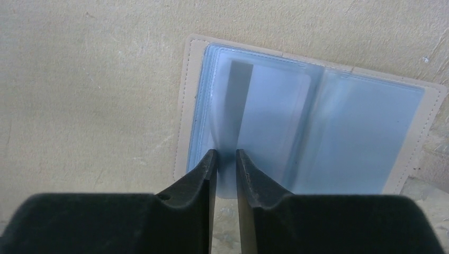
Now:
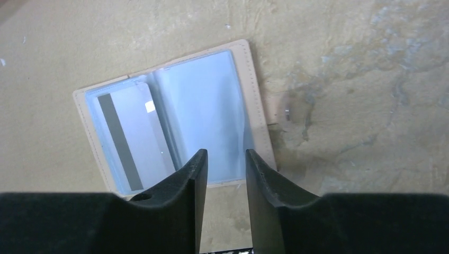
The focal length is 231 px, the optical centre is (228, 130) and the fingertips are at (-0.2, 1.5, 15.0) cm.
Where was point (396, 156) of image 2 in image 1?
out of view
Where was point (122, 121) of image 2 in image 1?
[248, 102]
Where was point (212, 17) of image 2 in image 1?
[417, 40]
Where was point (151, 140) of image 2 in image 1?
[277, 139]
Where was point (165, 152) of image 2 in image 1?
[285, 154]
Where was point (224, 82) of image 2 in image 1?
[400, 115]
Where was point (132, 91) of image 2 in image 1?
[287, 77]
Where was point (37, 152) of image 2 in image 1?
[69, 85]
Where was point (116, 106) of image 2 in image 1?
[253, 82]
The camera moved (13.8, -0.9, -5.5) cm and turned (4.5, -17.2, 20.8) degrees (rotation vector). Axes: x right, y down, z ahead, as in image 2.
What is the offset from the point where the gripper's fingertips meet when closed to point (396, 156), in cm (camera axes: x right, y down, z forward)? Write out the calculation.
Match in image 1: out of view, so can't triangulate
Depth ≈ 15.4 cm
Right of the camera ≈ 11.4 cm
Down from the camera ≈ 1.7 cm
Offset = (right, down, depth) − fingertips = (11.4, 1.7, 15.4) − (-0.2, 1.5, 15.0) = (11.6, 0.2, 0.4) cm
Between the fingers? no
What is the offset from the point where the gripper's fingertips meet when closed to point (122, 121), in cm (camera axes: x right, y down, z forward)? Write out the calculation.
Match in image 1: (248, 102)
Lens distortion: small
Corrected for the turn = (248, 102) rotated by (-4.5, 17.2, -20.8) degrees = (311, 100)
Disparity in x = 311 − 122 = 189 px
Pixels from centre = 311 − 228 = 83 px
Depth = (focal length × move right − pixels from centre × move ahead) ÷ disparity = (231 × 13.8 − 83 × (-5.5)) ÷ 189 = (3187.8 − (-456.5)) ÷ 189 = 3644.3 ÷ 189 = 19.3 cm
Right of the camera ≈ -9.0 cm
Down from the camera ≈ -0.8 cm
Offset = (right, down, depth) − fingertips = (-9.0, -0.8, 19.3) − (-0.2, 1.5, 15.0) = (-8.8, -2.3, 4.3) cm
Between the fingers? no
